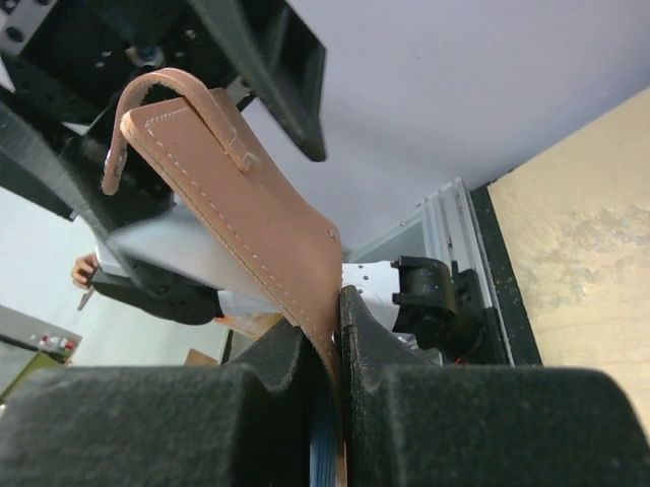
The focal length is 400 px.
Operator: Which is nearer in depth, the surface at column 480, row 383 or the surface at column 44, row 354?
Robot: surface at column 480, row 383
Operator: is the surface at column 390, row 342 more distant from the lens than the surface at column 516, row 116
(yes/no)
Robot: no
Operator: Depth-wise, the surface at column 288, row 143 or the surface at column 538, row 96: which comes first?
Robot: surface at column 538, row 96
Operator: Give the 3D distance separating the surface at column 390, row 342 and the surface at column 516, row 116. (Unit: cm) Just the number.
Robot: 60.4
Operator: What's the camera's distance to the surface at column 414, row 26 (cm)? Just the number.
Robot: 51.1
